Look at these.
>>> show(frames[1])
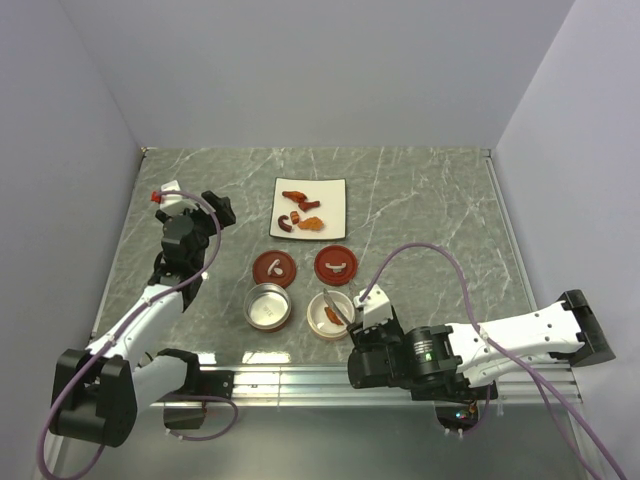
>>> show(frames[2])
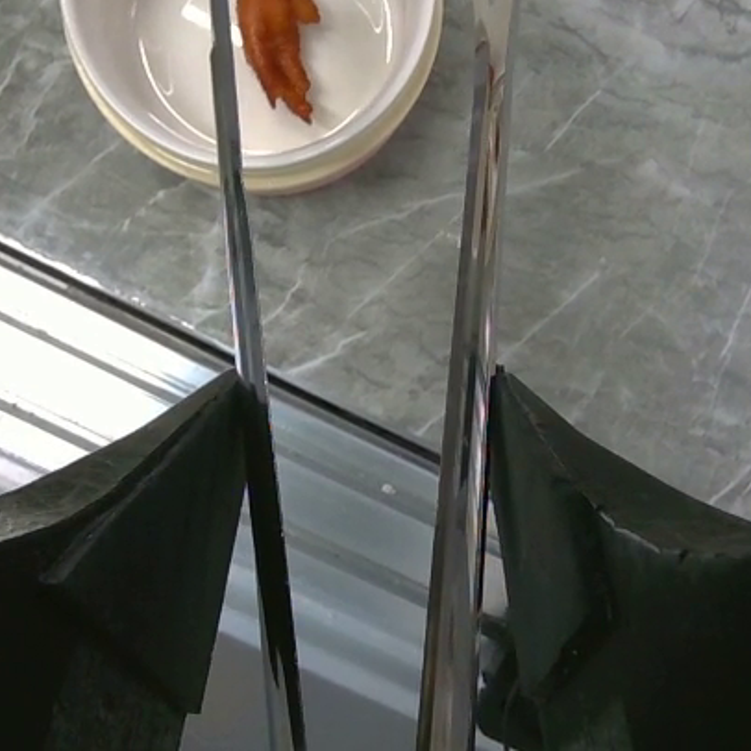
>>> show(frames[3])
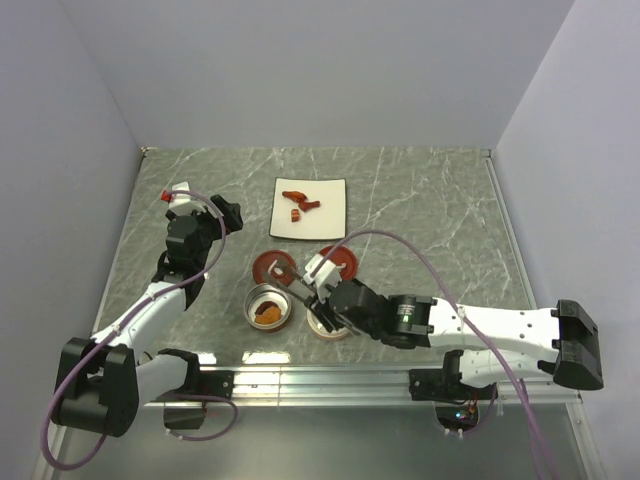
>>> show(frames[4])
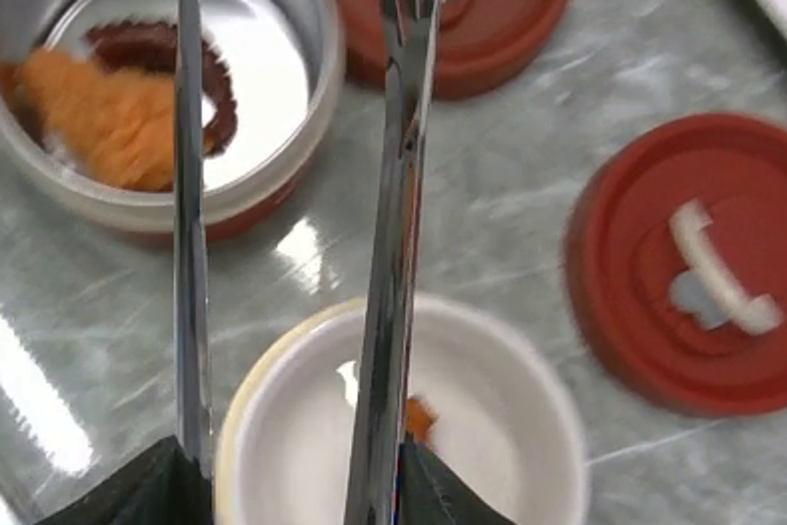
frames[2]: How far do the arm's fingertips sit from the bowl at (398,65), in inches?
Approximately 4.5 inches.
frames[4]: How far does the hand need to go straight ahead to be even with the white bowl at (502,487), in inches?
Approximately 2.4 inches.
